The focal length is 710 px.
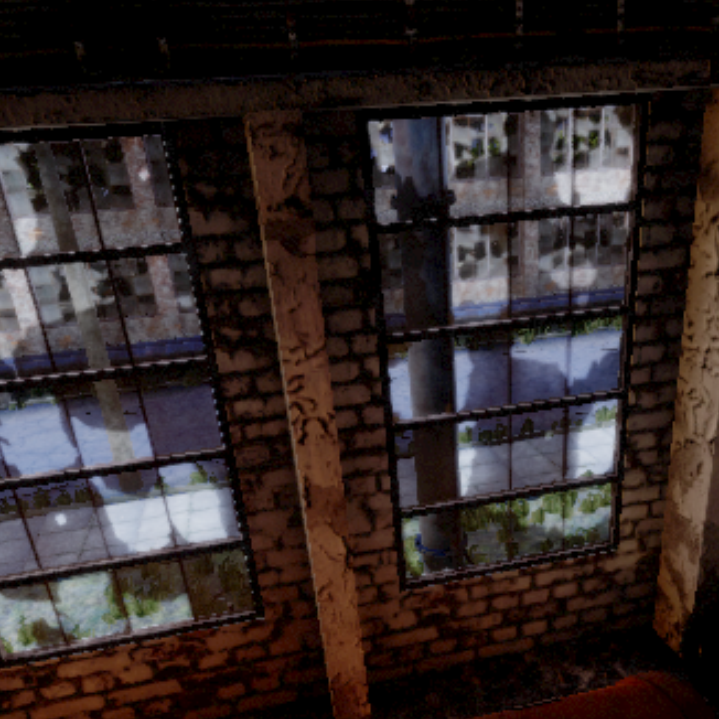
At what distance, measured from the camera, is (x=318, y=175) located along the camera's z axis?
272 inches

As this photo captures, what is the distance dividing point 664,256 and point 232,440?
498 centimetres

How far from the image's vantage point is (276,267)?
6240 mm

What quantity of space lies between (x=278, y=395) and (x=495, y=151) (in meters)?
51.6

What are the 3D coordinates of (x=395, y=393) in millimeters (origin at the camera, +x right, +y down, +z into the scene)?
(1172, 1150, 21494)

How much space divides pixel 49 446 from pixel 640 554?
53.7ft

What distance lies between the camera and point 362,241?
712 cm

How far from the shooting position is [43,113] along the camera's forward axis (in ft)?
18.2

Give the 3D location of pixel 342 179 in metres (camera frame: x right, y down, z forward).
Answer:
(-0.11, -1.58, 6.96)

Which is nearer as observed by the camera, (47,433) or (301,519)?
(301,519)

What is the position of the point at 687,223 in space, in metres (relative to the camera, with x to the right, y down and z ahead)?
(3.50, -1.39, 7.62)

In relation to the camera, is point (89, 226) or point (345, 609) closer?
point (345, 609)

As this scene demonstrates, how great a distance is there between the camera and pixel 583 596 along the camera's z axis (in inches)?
339

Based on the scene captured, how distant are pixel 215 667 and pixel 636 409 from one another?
5809 mm

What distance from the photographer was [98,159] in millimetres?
53161

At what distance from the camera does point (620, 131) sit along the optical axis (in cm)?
3781

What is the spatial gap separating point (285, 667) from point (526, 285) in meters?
22.2

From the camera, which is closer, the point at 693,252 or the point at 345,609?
the point at 345,609

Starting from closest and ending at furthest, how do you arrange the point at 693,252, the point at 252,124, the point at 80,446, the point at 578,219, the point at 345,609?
the point at 252,124 < the point at 345,609 < the point at 693,252 < the point at 80,446 < the point at 578,219

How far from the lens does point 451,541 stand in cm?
920

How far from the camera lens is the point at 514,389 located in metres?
20.9

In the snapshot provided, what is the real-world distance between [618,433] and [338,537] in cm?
365

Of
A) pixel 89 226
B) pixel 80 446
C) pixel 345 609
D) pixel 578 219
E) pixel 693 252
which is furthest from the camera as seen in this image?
pixel 578 219
